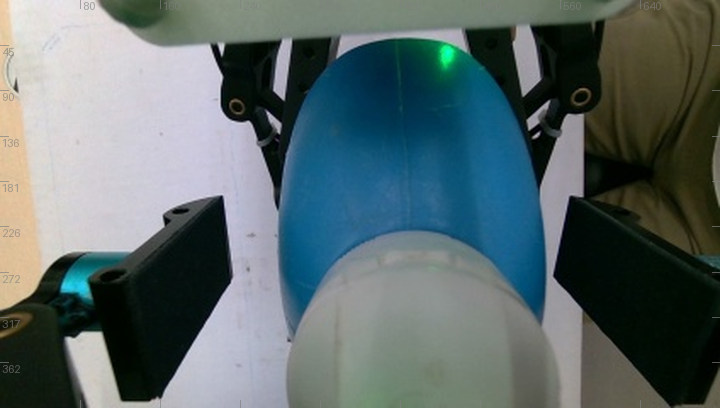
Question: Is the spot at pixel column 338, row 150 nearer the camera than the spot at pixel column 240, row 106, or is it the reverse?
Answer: the spot at pixel column 338, row 150

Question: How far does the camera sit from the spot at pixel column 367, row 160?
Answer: 91 millimeters

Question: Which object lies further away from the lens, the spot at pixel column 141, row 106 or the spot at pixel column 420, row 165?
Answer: the spot at pixel column 141, row 106

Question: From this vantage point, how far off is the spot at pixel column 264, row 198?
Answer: 329 millimeters

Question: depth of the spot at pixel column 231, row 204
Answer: 332 millimeters

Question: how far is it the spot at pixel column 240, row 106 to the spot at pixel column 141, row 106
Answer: 269 millimeters

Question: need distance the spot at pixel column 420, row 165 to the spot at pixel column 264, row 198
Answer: 260 millimeters

